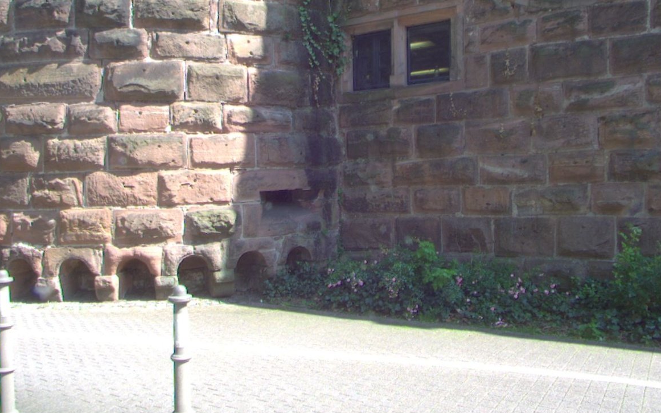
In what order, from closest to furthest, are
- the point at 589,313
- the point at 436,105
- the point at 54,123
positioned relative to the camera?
the point at 589,313
the point at 54,123
the point at 436,105

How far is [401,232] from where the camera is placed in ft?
25.1

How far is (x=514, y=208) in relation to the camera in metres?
6.91

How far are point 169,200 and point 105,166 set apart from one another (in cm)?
85

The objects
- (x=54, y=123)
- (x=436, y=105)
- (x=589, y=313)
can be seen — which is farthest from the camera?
(x=436, y=105)

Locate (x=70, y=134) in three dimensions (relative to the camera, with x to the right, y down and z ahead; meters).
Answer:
(-3.13, -0.84, 6.70)

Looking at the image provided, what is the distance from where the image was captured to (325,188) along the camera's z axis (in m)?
7.93

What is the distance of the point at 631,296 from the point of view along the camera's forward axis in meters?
5.47

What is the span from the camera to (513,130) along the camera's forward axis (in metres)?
6.86

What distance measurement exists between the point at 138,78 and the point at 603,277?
231 inches

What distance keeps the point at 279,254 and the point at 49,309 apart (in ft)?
9.22

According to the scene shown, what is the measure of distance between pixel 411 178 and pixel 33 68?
16.2 feet

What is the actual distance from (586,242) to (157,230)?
5053 millimetres

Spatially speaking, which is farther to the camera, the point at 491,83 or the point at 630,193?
the point at 491,83

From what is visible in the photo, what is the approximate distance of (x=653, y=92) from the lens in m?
6.11

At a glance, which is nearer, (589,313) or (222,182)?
(589,313)

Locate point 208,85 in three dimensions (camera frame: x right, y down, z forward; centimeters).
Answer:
(-151, -144, 692)

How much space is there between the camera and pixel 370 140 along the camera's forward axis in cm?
782

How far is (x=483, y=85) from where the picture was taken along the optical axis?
7038 millimetres

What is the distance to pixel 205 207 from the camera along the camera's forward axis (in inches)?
273

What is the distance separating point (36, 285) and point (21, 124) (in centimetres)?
205

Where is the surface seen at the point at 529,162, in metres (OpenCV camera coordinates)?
(2.40, -0.51, 6.78)

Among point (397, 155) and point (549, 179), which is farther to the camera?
point (397, 155)
